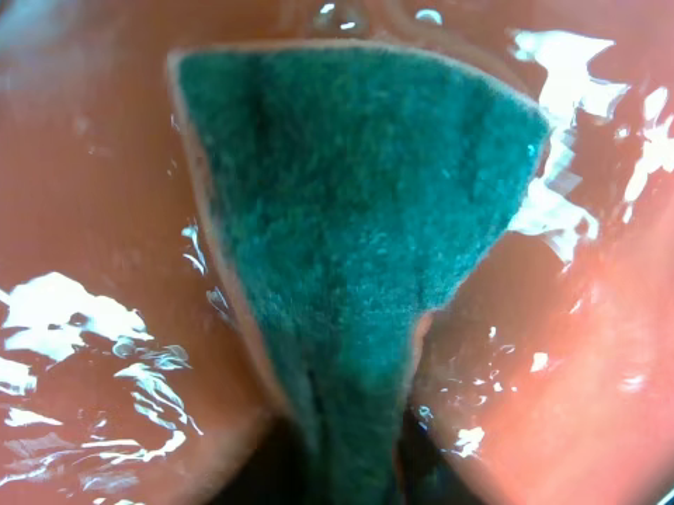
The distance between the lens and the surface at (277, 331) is 0.072 meters.
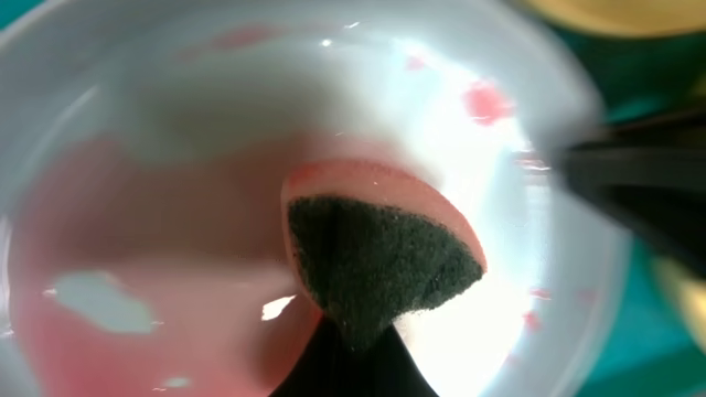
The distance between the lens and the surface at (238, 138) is 0.094 meters.
